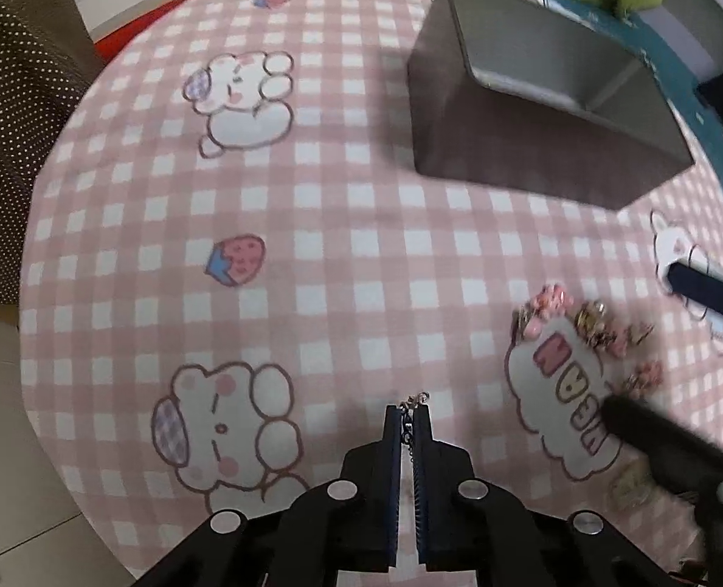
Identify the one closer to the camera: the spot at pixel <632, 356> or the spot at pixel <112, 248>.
the spot at pixel <112, 248>

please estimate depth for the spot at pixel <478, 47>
around 18.4cm

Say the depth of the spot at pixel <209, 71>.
around 17.7cm

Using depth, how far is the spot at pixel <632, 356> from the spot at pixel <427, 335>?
around 12.8cm

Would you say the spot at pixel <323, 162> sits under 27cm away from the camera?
yes

